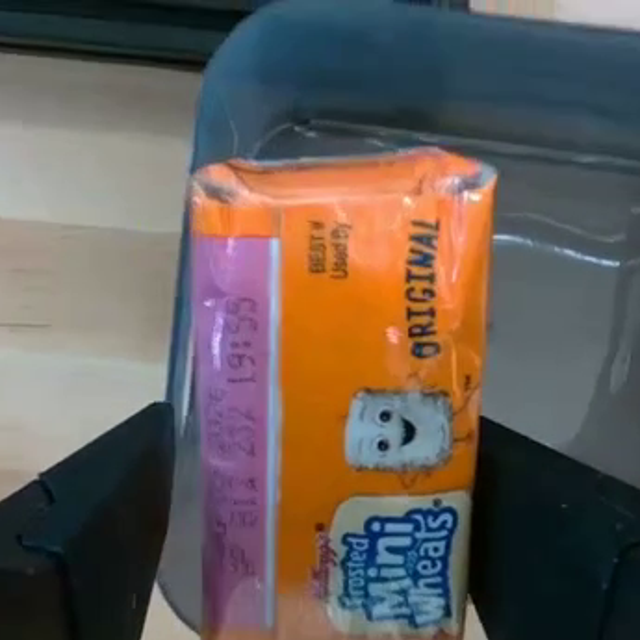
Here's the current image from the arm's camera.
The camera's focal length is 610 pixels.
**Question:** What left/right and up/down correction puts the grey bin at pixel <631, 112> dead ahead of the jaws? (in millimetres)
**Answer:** Right by 107 mm; up by 53 mm.

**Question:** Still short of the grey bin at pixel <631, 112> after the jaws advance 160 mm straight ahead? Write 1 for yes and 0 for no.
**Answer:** 0

